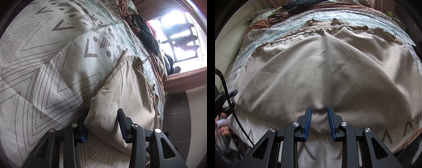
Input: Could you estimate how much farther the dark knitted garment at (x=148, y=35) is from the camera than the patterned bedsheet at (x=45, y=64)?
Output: 58.4 centimetres
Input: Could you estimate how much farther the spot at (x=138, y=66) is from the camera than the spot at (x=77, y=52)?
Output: 14.3 centimetres
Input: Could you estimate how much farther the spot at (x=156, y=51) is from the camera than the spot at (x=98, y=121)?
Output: 63.8 centimetres
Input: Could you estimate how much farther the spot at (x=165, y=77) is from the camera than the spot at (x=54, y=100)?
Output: 100.2 centimetres
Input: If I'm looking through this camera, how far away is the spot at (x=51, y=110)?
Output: 7.1 centimetres
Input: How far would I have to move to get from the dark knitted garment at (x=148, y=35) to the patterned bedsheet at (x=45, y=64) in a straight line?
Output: 104.1 centimetres
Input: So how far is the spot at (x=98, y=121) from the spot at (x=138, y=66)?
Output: 23.6 centimetres
